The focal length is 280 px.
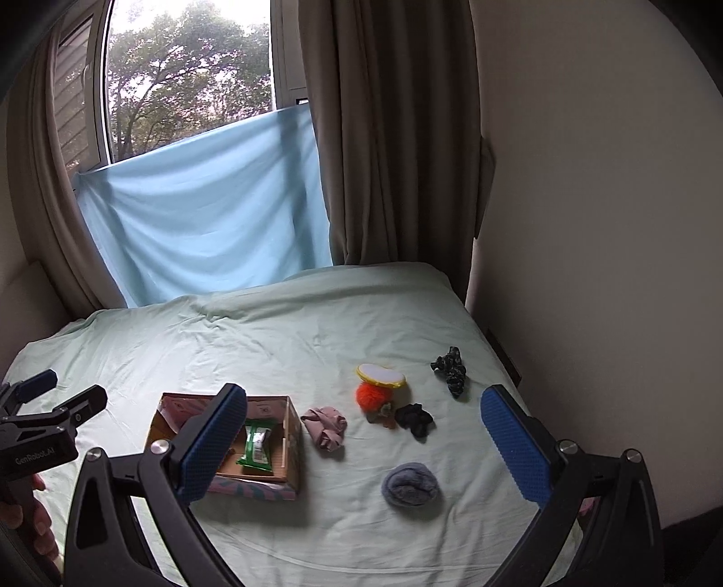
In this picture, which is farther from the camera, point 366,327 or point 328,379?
point 366,327

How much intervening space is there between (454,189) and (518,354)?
586mm

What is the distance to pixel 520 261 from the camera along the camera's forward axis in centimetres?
69.7

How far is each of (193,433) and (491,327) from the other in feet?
3.263

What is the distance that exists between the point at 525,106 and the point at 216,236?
3.859ft

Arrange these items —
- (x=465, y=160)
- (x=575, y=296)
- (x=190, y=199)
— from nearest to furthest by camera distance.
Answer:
1. (x=575, y=296)
2. (x=465, y=160)
3. (x=190, y=199)

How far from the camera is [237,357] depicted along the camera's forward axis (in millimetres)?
686

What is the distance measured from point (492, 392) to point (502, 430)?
0.018 metres

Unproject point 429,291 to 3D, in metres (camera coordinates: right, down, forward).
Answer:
(0.207, -0.049, 0.829)

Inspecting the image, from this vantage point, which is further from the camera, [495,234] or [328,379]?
[495,234]

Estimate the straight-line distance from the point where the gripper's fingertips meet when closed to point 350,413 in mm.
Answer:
453

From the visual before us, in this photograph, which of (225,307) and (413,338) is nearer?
(413,338)

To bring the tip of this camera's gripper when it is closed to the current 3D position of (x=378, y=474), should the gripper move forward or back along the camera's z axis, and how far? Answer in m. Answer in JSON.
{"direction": "forward", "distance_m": 0.304}

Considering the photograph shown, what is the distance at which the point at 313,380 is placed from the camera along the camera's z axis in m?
0.616

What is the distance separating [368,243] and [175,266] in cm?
86.9

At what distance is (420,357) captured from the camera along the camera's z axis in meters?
0.643

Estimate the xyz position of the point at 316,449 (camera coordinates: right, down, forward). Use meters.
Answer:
(-0.087, 0.274, 0.482)

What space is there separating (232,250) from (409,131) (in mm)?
826

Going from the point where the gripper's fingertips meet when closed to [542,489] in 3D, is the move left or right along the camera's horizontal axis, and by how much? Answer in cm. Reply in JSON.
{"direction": "right", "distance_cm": 5.3}

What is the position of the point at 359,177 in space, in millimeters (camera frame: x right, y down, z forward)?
(-5, -388, 773)

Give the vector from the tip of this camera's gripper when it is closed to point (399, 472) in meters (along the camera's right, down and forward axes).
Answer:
(0.057, 0.219, 0.246)

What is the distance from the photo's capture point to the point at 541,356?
0.643 meters

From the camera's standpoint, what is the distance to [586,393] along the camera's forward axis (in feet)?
1.491

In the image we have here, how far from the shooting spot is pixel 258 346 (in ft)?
2.341

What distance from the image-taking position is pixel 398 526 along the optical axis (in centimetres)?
34.9

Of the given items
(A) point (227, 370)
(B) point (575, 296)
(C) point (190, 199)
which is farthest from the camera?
(C) point (190, 199)

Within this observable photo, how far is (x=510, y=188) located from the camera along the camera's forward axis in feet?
2.185
